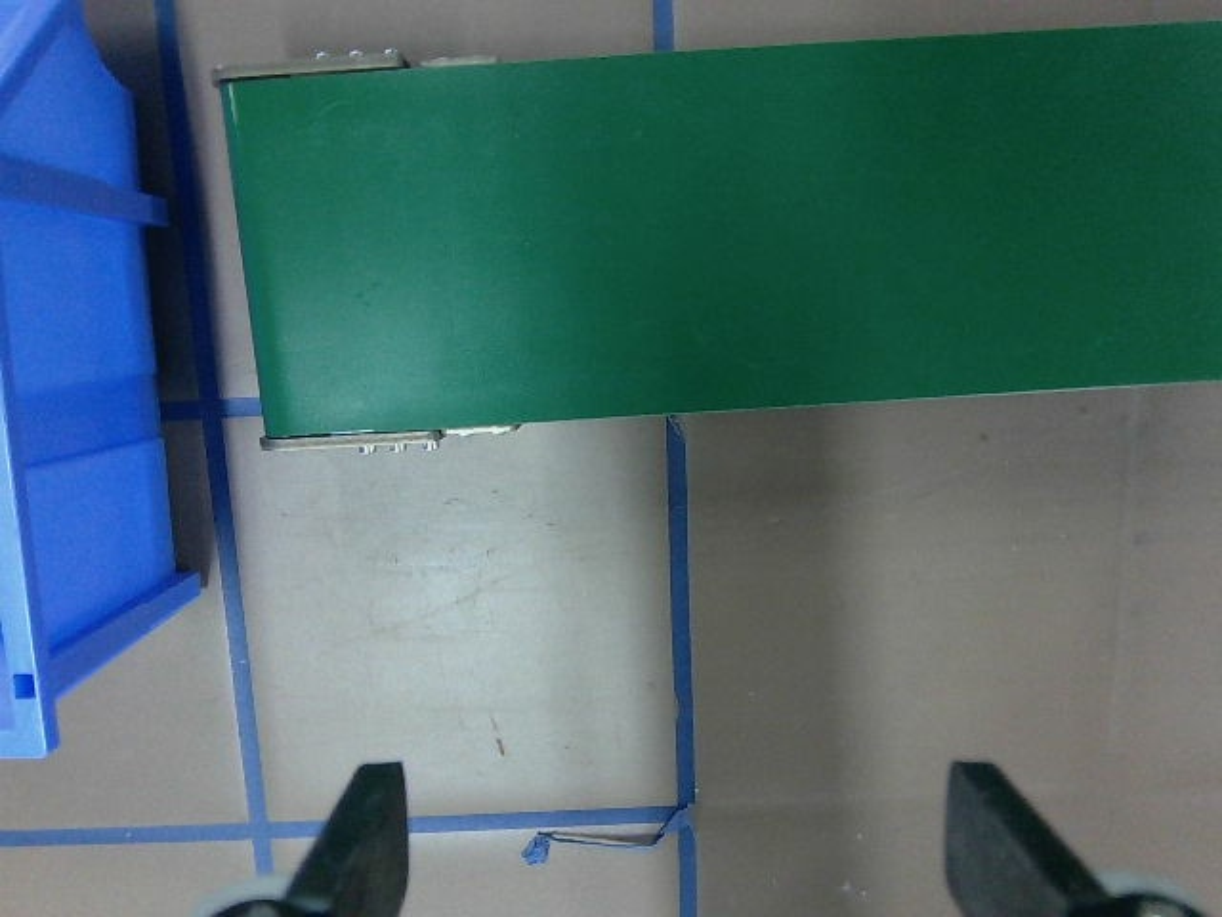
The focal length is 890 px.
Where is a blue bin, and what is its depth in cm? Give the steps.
Location: (90, 581)
Endpoints: (99, 62), (99, 667)
Apparent span = 667 - 62 = 605 px
Actual span ~ 26.7 cm
Depth = focal length * actual span / apparent span = 890 * 26.7 / 605 = 39.3 cm
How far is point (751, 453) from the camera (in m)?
0.47
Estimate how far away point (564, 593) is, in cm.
47.7
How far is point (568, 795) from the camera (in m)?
0.50
